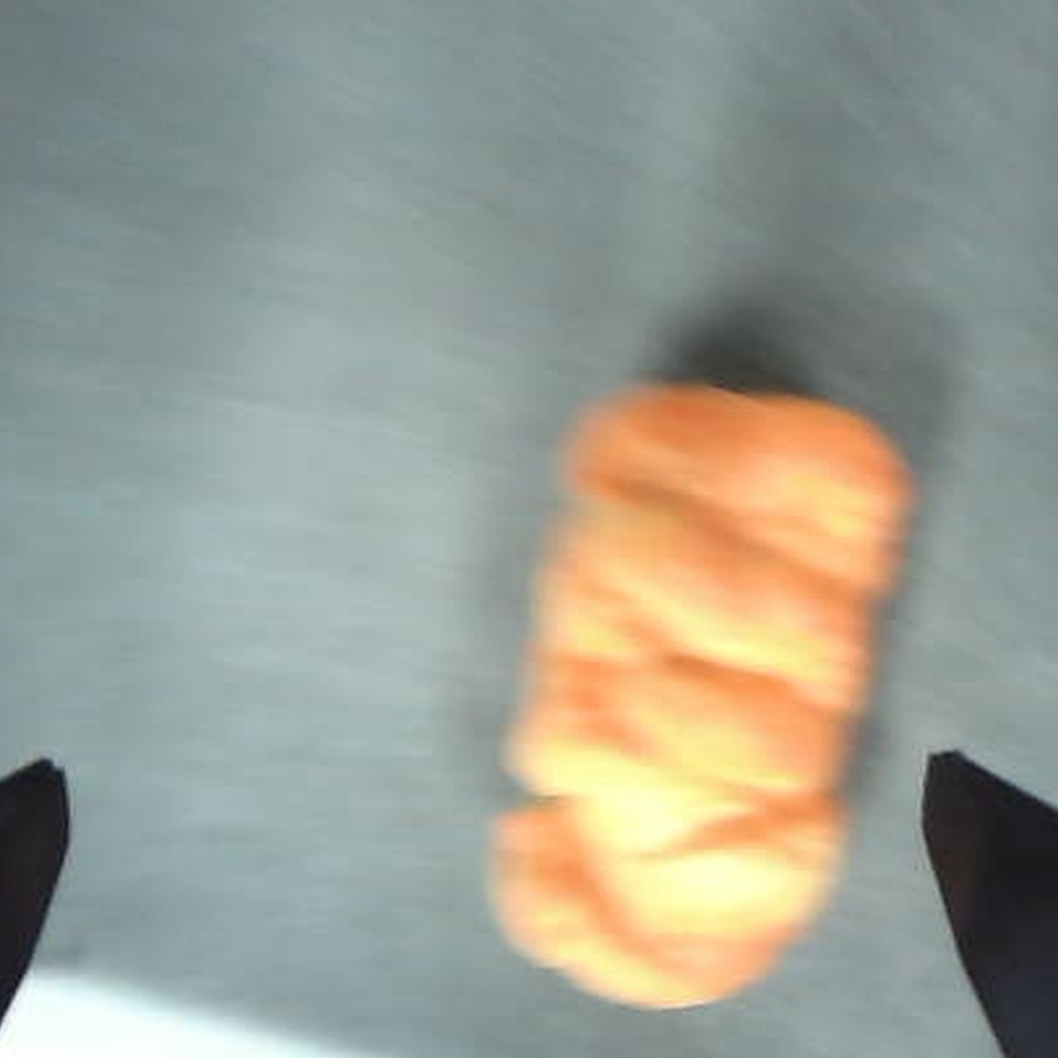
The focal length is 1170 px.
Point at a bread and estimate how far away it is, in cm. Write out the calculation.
Location: (707, 697)
Opposite edges: (629, 1004), (755, 394)
Span in the image = sqrt((755 - 629)^2 + (1004 - 394)^2) = 623 px
Real span: about 11.3 cm
Depth = focal length * real span / span in the image = 1170 * 11.3 / 623 = 21.2 cm
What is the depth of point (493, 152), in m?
0.24
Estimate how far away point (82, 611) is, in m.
0.28
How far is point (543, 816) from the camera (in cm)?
22.3
